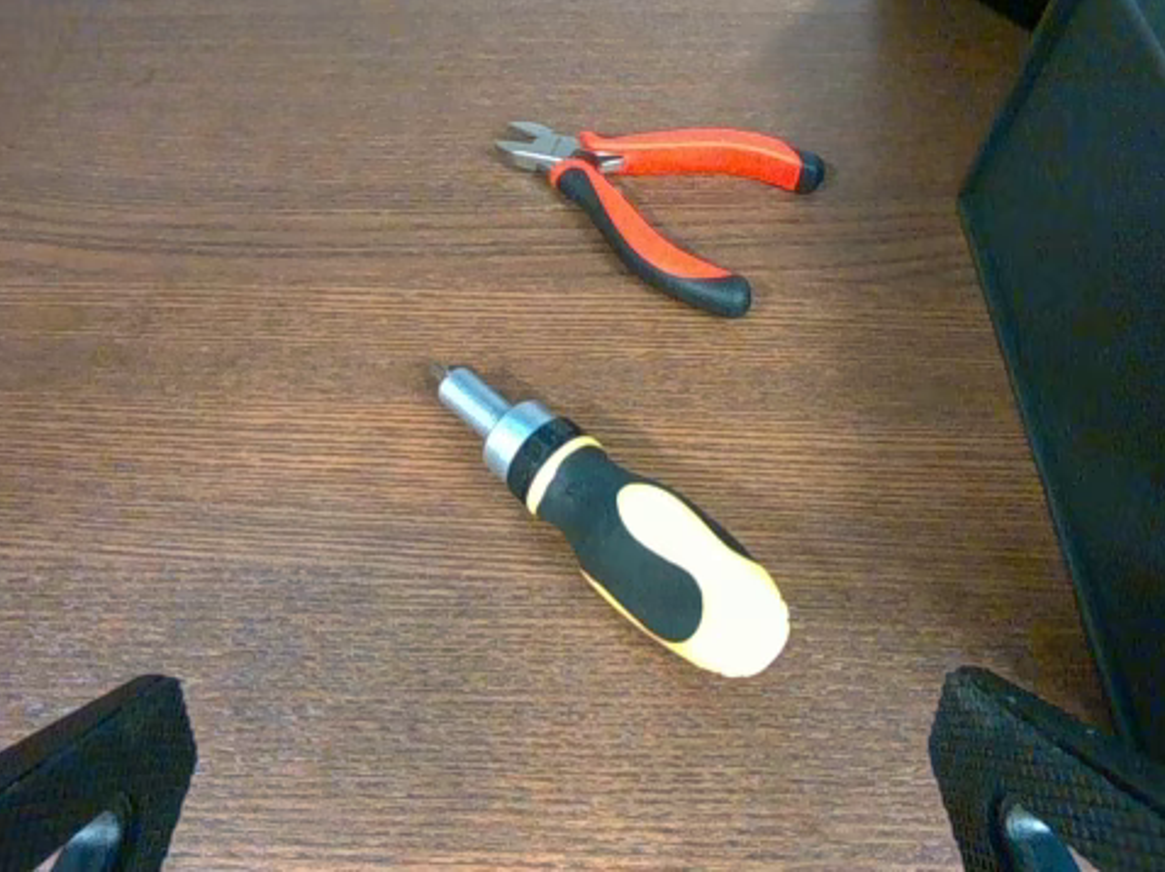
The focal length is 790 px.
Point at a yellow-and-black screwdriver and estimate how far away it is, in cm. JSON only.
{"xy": [671, 568], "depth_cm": 17.3}
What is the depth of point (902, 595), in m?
0.199
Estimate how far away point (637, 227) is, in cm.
24.7
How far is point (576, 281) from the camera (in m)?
0.254
